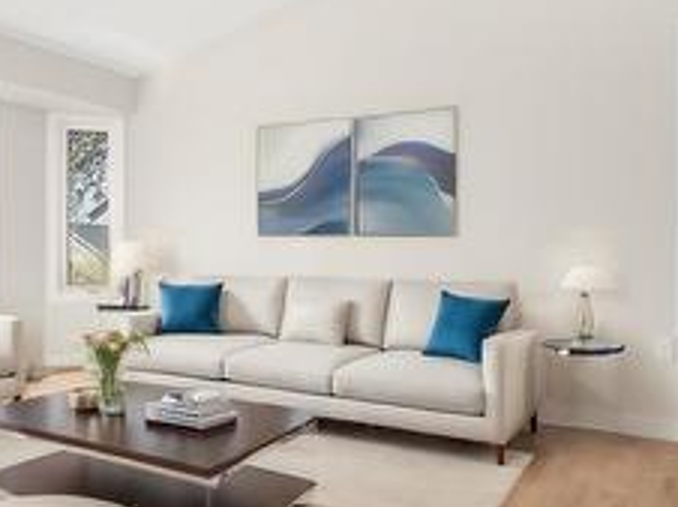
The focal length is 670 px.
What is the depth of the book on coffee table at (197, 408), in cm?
274.2
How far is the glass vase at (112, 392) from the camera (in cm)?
285.7
